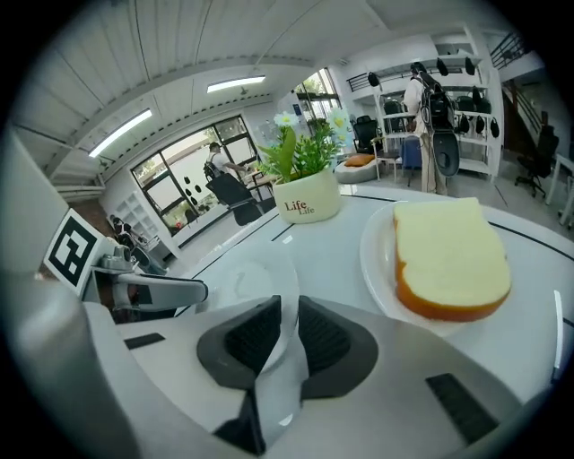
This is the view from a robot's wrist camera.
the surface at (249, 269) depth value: 6.1 inches
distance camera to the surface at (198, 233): 140.8 inches
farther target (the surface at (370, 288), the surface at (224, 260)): the surface at (224, 260)
